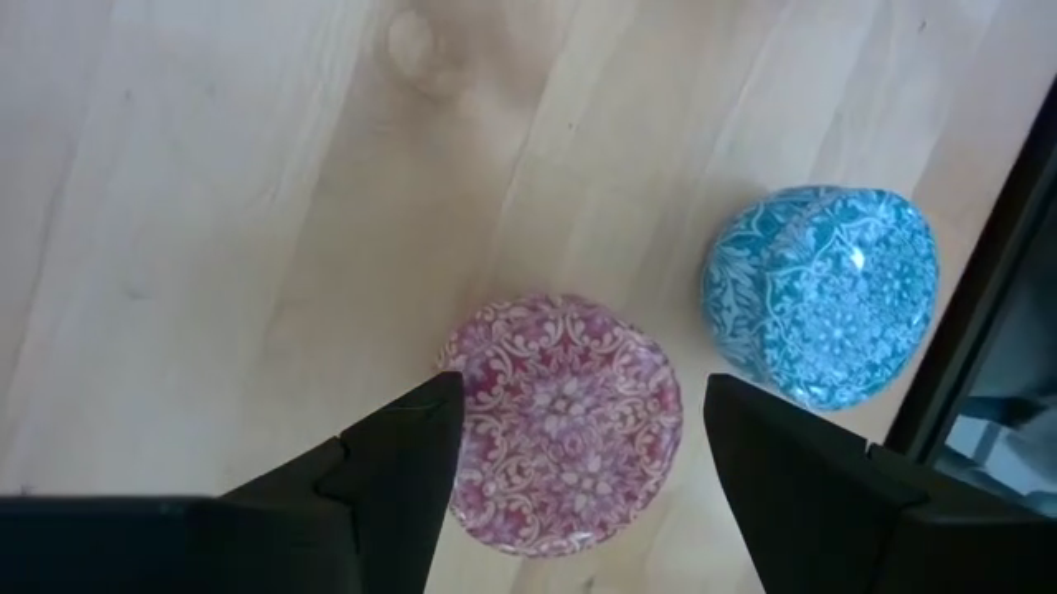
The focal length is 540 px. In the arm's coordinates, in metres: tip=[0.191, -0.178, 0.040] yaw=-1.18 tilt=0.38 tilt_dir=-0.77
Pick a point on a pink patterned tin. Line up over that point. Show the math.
Pink patterned tin: pixel (562, 419)
Going straight down, the gripper lands at: (571, 386)
Gap right in the picture ≈ -0.002 m
Gap up in the picture ≈ -0.007 m
Picture right, in the arm's axes = (cos(yaw), sin(yaw)) = (cos(-1.18), sin(-1.18)) = (0.381, -0.925)
Picture up, in the arm's axes = (-sin(yaw), cos(yaw)) = (0.925, 0.381)
Move = gap right × picture right + gap up × picture up = -0.002 × (0.381, -0.925) + (-0.007) × (0.925, 0.381) = (-0.007, -0.001) m
Target = tip + move = (0.191, -0.178) + (-0.007, -0.001) = (0.184, -0.179) m
Length of the move = √((-0.007)² + (-0.001)²) = 0.007 m
Lined up already (within 0.02 m)? 0.007 < 0.02, so yes
